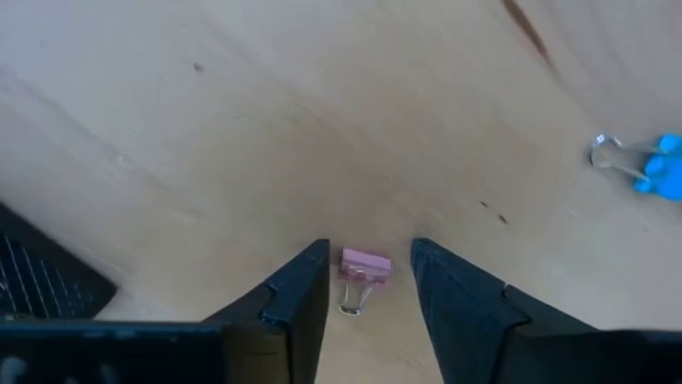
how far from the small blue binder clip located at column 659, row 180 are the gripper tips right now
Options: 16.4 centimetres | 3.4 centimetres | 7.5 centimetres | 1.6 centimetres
7.5 centimetres
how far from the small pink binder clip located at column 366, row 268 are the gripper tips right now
1.4 centimetres
